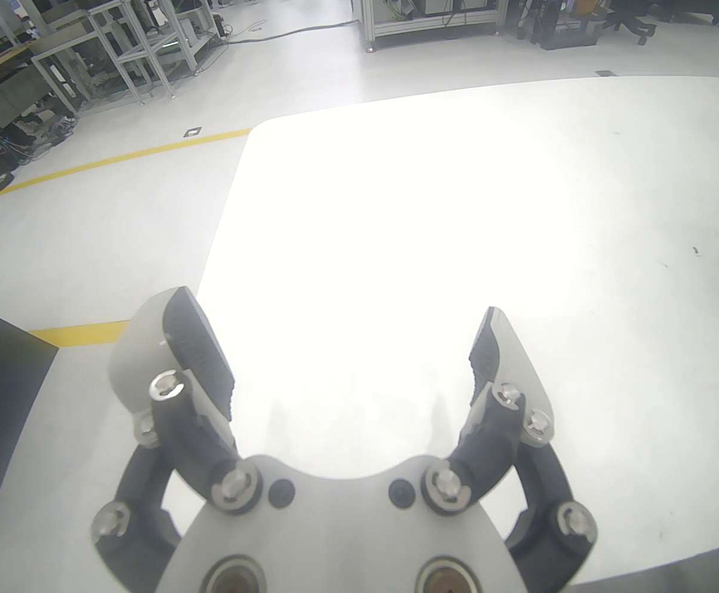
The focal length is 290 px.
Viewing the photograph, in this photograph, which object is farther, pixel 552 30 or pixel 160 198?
pixel 552 30

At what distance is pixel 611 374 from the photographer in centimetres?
20.5

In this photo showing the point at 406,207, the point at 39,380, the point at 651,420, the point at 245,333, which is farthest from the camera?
the point at 39,380

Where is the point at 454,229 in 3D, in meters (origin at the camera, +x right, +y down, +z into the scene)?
(0.102, -0.072, 0.306)

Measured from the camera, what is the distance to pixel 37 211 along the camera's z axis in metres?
1.99

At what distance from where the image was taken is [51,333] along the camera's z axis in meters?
1.28

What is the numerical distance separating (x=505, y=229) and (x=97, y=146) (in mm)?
3716

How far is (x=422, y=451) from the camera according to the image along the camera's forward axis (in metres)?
0.19

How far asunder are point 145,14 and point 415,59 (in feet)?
10.65

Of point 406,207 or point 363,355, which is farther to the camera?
point 406,207

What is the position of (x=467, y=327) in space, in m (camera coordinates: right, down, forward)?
(0.090, 0.026, 0.240)

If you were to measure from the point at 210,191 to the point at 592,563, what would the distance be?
209.8 cm

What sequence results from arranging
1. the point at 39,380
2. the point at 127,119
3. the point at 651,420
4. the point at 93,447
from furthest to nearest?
the point at 127,119 > the point at 39,380 > the point at 93,447 > the point at 651,420

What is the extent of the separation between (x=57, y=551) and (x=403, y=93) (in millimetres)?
3053

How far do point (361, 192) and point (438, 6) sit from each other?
10.658 ft

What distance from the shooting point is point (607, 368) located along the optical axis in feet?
0.68

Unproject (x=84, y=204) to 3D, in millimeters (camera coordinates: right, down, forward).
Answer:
(-2048, -684, 1915)

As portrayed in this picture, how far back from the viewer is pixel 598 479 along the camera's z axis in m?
0.17

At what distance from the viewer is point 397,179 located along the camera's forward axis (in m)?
0.37

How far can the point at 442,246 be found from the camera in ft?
0.96

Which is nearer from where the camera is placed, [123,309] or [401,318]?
[401,318]

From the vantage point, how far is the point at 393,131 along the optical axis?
1.420ft

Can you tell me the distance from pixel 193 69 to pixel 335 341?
4.33 metres
